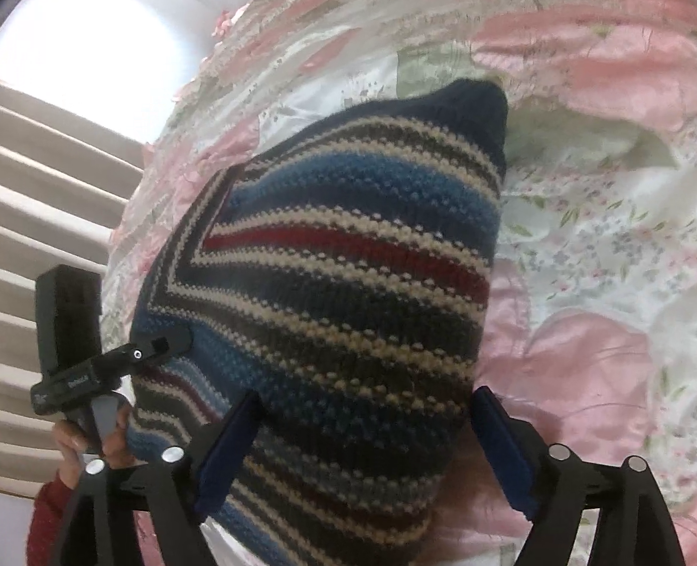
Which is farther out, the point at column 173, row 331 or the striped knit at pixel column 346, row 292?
Farther: the point at column 173, row 331
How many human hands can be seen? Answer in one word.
One
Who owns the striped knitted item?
Can't tell from the photo
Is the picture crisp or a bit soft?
A bit soft and grainy
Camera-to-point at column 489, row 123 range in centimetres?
It's 13 cm away.
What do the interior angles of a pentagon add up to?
The interior angles of a pentagon add up to 540 degrees.
